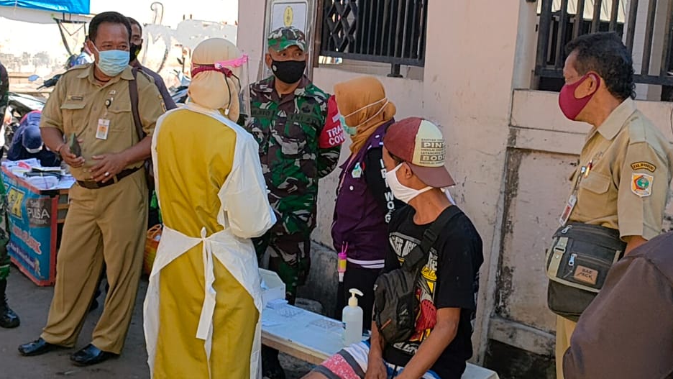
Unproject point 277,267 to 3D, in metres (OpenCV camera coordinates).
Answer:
(-0.35, 0.46, 4.37)

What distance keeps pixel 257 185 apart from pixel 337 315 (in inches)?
77.7

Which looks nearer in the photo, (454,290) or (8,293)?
(454,290)

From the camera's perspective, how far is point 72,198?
4.50 meters

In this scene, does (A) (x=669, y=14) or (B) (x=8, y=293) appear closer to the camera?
(A) (x=669, y=14)

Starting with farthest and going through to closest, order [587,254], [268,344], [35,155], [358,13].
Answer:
1. [35,155]
2. [358,13]
3. [268,344]
4. [587,254]

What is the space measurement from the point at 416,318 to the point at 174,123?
1275 millimetres

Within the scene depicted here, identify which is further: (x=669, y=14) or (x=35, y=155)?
(x=35, y=155)

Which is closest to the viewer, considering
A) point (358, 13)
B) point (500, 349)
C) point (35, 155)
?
point (500, 349)

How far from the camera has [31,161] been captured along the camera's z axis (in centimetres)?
674

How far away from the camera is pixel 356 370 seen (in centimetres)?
310

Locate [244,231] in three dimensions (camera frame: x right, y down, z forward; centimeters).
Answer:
(-38, 18, 312)

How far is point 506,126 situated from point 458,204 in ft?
1.89

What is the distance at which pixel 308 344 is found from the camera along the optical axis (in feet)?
11.5

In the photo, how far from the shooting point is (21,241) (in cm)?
602

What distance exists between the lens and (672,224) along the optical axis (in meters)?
3.77

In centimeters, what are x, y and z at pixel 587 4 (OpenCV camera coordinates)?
(370, -273, 1122)

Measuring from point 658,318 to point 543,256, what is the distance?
273 cm

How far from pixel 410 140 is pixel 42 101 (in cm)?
892

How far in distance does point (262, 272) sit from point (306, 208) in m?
0.44

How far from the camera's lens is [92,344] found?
177 inches

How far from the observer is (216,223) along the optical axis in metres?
3.14

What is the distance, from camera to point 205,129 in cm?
307
